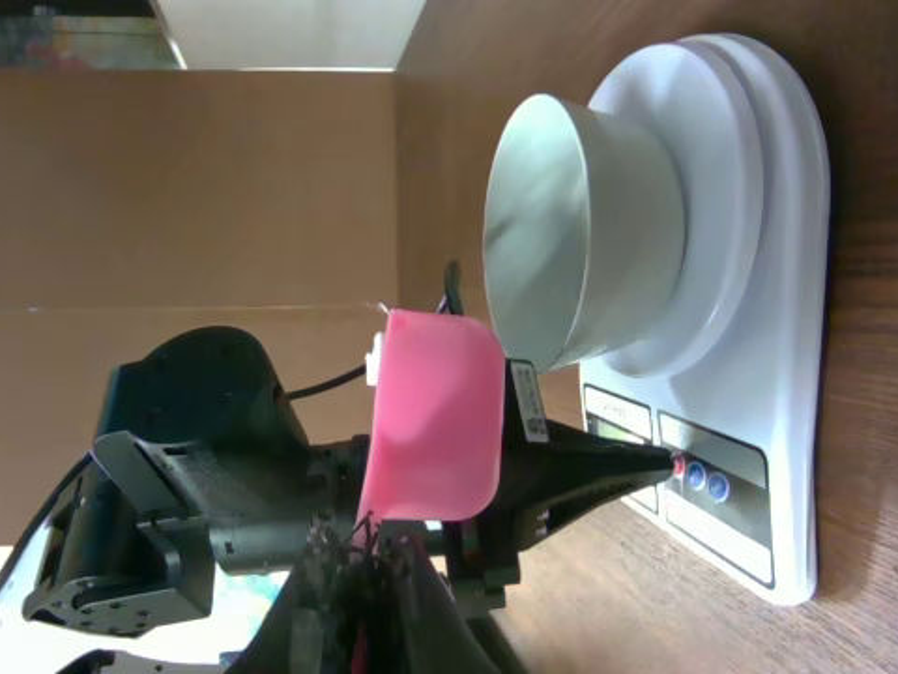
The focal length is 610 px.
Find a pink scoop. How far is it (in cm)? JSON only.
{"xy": [442, 375], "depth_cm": 11.0}
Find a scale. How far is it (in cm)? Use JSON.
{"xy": [704, 390], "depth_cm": 24.9}
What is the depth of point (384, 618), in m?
0.08
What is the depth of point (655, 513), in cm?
29.8
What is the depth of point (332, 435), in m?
1.10
